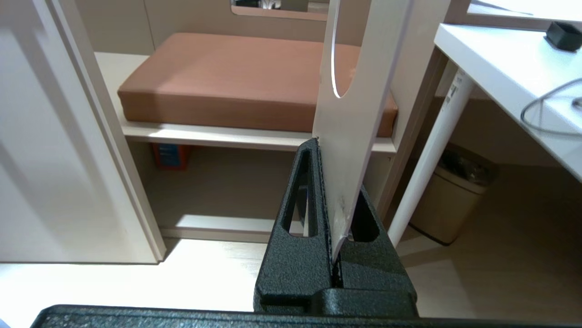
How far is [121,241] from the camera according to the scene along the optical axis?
31.85 inches

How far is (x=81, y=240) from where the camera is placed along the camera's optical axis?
80.5 centimetres

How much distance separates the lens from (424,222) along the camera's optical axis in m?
0.990

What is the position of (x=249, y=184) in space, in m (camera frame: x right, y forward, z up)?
(-0.158, 1.079, -0.073)

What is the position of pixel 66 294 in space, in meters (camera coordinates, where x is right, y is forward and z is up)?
(-0.626, 0.801, -0.360)

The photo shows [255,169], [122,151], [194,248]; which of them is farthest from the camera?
[255,169]

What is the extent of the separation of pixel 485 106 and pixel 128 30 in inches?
54.68

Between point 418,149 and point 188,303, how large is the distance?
753mm

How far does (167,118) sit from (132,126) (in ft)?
0.276

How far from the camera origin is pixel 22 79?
51.8 centimetres

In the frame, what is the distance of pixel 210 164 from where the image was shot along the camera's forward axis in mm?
1141

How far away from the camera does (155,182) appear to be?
105.6cm

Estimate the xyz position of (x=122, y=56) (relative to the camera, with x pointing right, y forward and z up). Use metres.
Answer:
(-0.582, 0.993, 0.366)

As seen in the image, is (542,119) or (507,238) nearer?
(542,119)

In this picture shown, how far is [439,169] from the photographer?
0.874 m

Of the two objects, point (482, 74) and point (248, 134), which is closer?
point (482, 74)

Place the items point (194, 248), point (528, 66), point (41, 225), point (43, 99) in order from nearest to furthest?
1. point (528, 66)
2. point (43, 99)
3. point (41, 225)
4. point (194, 248)

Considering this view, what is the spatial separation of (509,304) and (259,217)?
80.4 cm

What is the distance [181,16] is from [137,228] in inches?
27.09

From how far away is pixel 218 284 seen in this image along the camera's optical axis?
856 millimetres

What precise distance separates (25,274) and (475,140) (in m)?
1.728

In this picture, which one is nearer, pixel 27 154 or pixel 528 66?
pixel 528 66

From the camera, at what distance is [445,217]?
0.929 m
